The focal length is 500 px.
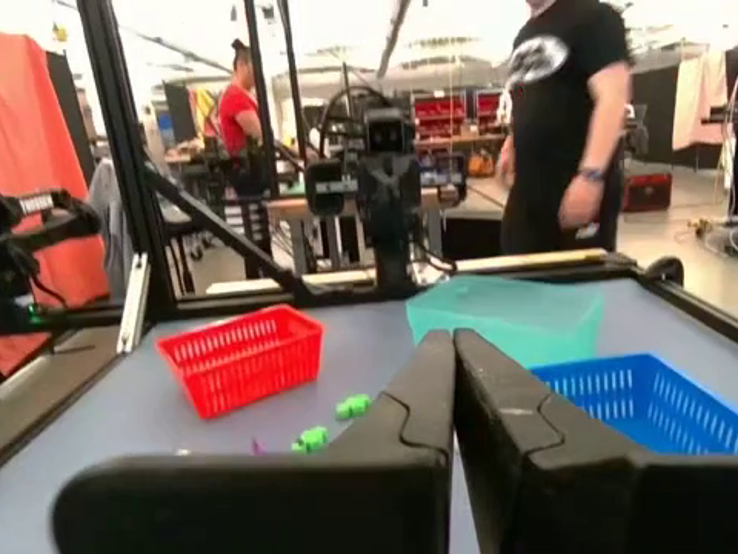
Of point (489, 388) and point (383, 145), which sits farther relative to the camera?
point (383, 145)

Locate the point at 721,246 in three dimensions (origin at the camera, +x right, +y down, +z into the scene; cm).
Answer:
(247.5, -21.1, 333.9)

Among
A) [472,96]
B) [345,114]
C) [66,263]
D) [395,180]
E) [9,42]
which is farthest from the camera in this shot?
[472,96]

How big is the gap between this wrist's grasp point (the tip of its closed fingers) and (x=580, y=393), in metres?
0.338

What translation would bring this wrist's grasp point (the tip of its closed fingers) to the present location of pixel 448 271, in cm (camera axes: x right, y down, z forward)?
(11.1, -2.7, 69.5)

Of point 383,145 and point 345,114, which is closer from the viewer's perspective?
point 383,145

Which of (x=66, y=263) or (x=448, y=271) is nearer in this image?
(x=448, y=271)

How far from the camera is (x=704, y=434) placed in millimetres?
329

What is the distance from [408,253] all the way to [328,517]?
0.709m

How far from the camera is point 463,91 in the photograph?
372.4 cm

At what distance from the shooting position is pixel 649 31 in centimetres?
347.5

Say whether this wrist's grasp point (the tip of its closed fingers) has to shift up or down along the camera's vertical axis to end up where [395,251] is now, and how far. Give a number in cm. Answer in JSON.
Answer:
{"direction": "up", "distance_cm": 5.5}

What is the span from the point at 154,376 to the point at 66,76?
98.18 inches

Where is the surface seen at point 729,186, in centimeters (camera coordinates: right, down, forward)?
(257.1, -64.2, 338.6)

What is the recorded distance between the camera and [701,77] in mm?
3437

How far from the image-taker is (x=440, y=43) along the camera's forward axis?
3.285m

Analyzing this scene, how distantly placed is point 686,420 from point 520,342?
15.8 cm

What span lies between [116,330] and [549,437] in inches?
30.63

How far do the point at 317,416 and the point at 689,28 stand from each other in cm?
412.1

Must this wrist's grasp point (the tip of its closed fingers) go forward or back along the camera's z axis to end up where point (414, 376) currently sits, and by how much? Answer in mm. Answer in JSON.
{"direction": "back", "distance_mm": 28}

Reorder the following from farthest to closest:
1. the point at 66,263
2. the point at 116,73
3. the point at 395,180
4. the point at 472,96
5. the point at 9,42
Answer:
the point at 472,96 > the point at 9,42 > the point at 66,263 > the point at 116,73 > the point at 395,180

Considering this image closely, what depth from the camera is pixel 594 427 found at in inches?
2.48

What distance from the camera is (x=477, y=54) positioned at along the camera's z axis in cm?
328.5

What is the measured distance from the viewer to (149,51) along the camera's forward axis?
3386mm

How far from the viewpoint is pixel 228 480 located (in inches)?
1.39

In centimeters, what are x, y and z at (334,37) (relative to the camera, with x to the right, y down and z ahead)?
(-17.3, -122.6, 257.2)

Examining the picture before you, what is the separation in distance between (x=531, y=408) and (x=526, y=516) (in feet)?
0.046
